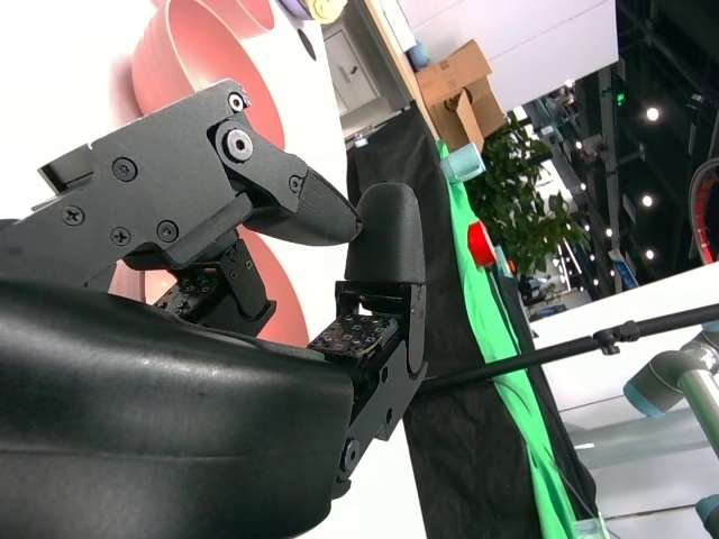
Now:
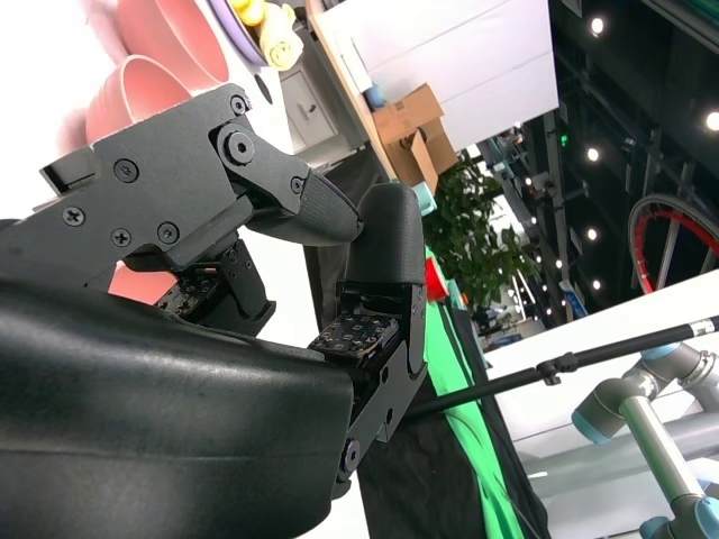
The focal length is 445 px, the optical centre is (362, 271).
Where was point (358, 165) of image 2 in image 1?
[403, 126]
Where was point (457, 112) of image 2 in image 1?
[507, 69]
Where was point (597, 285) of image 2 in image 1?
[650, 255]
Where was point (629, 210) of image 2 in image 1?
[691, 174]
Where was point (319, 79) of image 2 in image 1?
[361, 38]
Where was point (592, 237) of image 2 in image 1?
[647, 204]
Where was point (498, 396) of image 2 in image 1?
[545, 366]
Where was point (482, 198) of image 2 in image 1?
[529, 163]
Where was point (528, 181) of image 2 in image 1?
[578, 144]
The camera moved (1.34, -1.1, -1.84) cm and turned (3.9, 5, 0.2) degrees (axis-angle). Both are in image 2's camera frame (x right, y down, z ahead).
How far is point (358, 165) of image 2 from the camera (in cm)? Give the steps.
Same point in image 1: (403, 126)
Lens distortion: small
With the camera's turn undone = (403, 126) rotated by (-3.9, -5, -0.2) degrees = (363, 159)
Disparity in y = 159 - 165 = -6 px, too small to triangulate
Depth by eye: about 116.5 cm
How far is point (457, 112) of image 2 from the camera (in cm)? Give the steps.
Same point in image 1: (507, 69)
Lens distortion: small
With the camera's turn undone = (507, 69) rotated by (-3.9, -5, -0.2) degrees = (461, 108)
Disparity in x = 461 - 457 = 4 px, too small to triangulate
Depth by eye: about 254.2 cm
